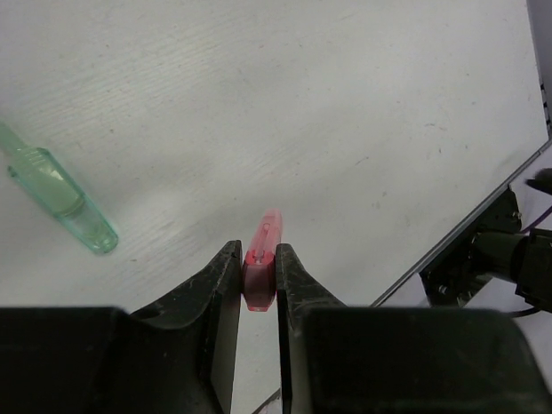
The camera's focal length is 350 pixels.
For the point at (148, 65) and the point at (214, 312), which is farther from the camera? point at (148, 65)
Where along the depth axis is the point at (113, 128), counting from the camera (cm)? 25.3
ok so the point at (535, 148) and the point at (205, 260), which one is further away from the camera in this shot point at (535, 148)
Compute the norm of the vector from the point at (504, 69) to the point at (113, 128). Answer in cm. 49.0
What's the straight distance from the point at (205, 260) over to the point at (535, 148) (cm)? 52.4
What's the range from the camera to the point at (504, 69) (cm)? 46.5
